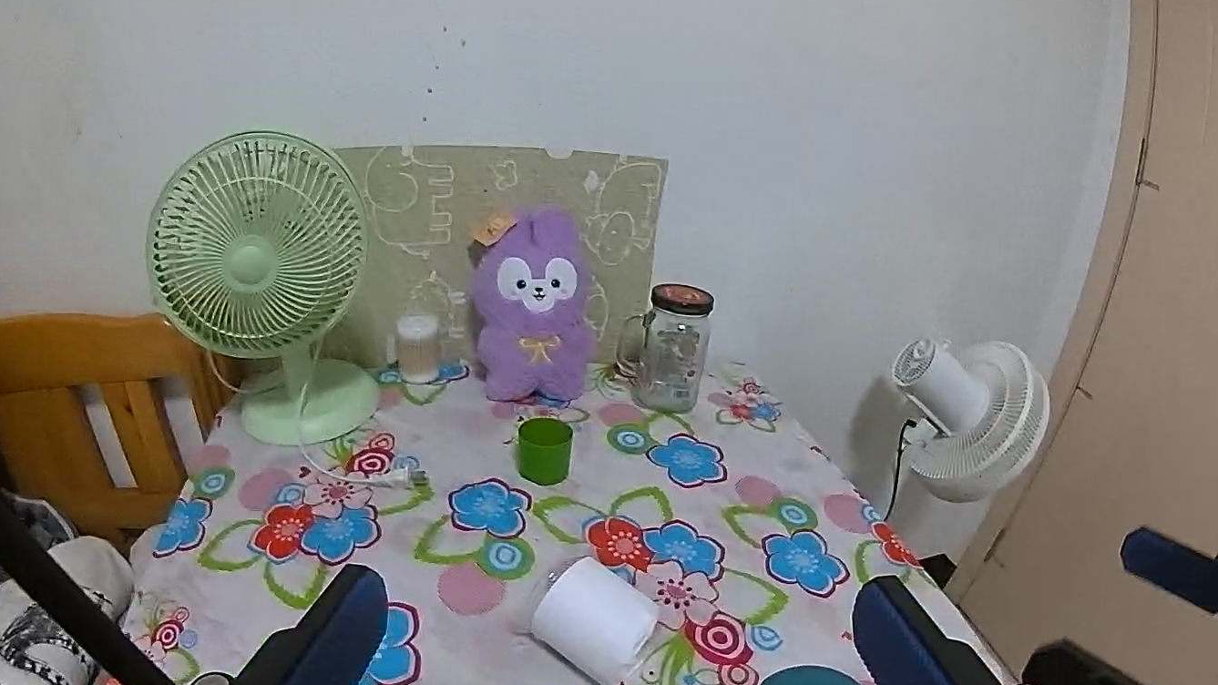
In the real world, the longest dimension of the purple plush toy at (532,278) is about 218 millimeters.
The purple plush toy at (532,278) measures 123 millimeters across.
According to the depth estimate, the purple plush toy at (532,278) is 620 millimeters from the camera.
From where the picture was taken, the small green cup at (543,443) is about 553 millimeters away.
